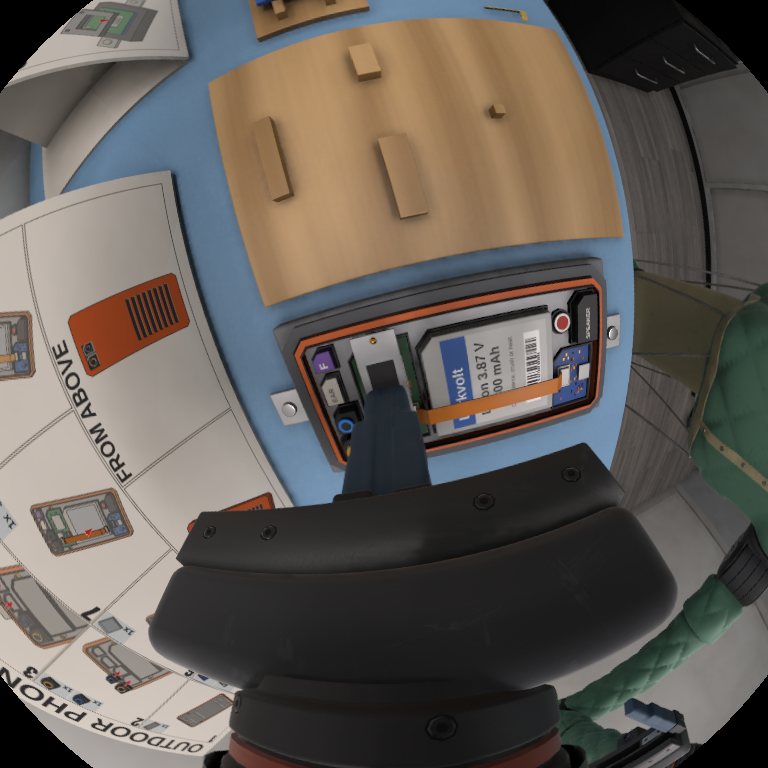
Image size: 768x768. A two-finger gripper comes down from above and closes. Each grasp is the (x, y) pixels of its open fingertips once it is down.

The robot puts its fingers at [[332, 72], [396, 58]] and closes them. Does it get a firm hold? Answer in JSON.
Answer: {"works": true}

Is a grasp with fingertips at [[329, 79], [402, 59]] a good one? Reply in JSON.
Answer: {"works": true}

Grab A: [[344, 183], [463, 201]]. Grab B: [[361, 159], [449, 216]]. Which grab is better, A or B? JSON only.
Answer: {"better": "A", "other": "slips"}

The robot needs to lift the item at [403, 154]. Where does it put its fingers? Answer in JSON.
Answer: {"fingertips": [[366, 185], [438, 170]]}

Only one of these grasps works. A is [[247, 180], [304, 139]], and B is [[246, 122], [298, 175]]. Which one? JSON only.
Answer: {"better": "A", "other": "slips"}

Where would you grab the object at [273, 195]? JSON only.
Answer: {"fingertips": [[246, 171], [304, 147]]}

